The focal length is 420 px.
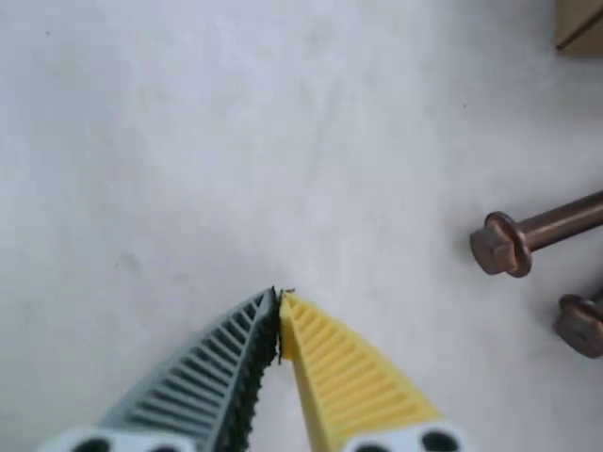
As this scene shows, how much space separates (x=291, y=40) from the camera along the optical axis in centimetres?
15.6

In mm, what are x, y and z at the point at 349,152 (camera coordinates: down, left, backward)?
(-26, -16, -149)

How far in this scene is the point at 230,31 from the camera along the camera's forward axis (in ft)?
0.522

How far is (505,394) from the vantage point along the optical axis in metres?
0.135

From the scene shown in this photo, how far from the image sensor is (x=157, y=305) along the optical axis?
0.490ft

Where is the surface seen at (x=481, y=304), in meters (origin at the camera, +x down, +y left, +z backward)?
(0.025, -0.059, -0.139)

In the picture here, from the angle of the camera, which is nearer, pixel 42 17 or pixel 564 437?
pixel 564 437

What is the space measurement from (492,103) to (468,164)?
23 millimetres

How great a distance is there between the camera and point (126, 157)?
0.516 feet

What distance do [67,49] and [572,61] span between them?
7.27 inches

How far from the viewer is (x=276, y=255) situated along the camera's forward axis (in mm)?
148

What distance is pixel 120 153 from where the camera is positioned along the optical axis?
0.158m

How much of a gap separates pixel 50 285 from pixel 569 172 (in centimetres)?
18.4

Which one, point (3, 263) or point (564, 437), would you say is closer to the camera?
point (564, 437)

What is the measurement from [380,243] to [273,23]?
0.090m

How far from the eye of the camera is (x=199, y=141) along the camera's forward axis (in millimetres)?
155

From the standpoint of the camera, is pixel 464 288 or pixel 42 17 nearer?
pixel 464 288

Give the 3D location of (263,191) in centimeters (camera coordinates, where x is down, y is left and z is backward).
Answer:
(-1.3, 1.4, -15.1)

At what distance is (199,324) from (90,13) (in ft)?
0.417

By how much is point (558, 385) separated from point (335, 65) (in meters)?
0.129

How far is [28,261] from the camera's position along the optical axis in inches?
6.14
